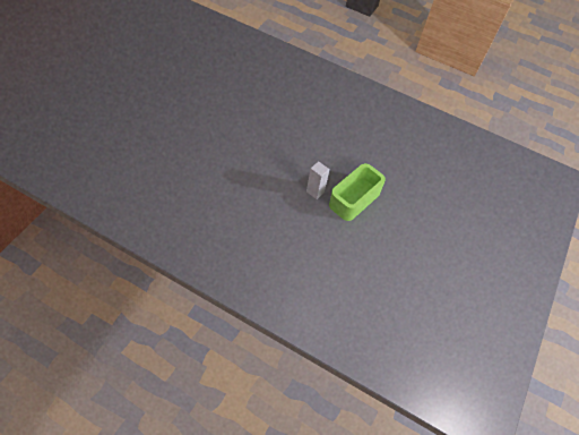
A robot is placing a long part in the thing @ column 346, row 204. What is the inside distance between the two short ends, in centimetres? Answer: 10.5
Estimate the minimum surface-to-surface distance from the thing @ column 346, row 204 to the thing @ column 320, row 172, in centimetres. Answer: 2.5
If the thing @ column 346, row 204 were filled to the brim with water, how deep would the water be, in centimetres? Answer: 4.2
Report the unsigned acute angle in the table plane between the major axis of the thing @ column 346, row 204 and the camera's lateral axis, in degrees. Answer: 46
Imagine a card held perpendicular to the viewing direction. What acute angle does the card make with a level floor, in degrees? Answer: 32
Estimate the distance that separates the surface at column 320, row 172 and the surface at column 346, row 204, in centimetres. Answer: 8.6
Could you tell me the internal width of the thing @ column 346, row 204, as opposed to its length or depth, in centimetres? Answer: 4.8
